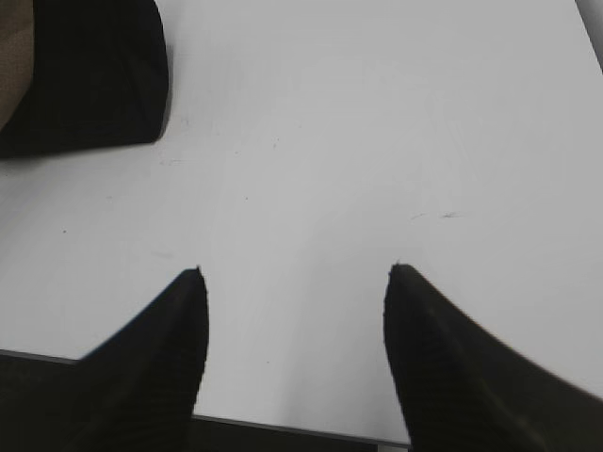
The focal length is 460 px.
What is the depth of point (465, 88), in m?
0.474
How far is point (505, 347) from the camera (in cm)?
8.3
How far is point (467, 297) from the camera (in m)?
0.343
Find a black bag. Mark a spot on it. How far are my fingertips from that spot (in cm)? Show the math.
Where the fingertips would meet: at (299, 305), depth: about 12.1 cm
Black bag: at (95, 76), depth: about 38.3 cm
Ahead = object depth - fingertip depth = 38.3 - 12.1 = 26.2 cm
Right of the fingertips: about -17.0 cm
Down from the fingertips: about -13.4 cm
Straight-line distance = sqrt(ahead^2 + right^2 + down^2) = sqrt(26.2^2 + (-17.0)^2 + (-13.4)^2) = 34.0 cm
